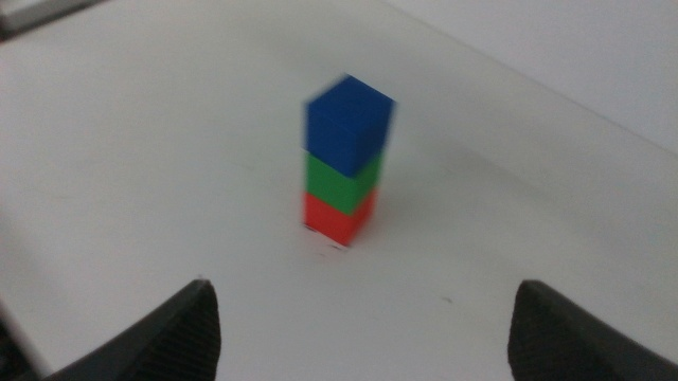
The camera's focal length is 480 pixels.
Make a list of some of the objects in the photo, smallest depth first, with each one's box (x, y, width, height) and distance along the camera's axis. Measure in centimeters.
blue cube: [305, 75, 89, 103]; 34.8 cm
green cube: [306, 152, 76, 63]; 40.0 cm
red cube: [304, 188, 73, 58]; 44.6 cm

